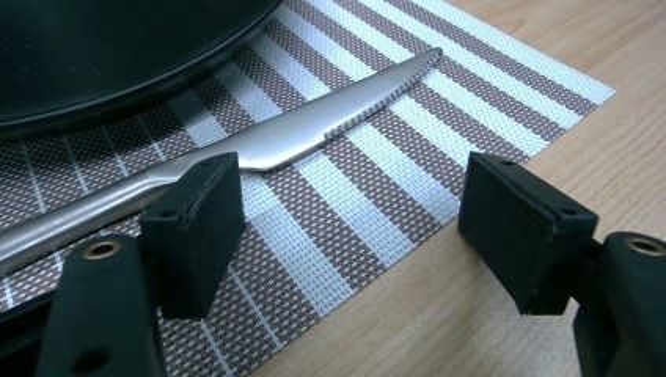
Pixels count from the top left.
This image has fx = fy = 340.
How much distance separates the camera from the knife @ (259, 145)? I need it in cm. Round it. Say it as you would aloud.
Twelve centimetres

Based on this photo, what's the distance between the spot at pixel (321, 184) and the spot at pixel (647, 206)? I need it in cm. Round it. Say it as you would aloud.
Ten centimetres

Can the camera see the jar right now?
No

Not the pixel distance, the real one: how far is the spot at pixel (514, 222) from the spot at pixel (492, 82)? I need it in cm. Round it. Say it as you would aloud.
Nine centimetres

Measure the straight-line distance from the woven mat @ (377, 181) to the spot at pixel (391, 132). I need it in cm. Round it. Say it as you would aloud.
Two centimetres

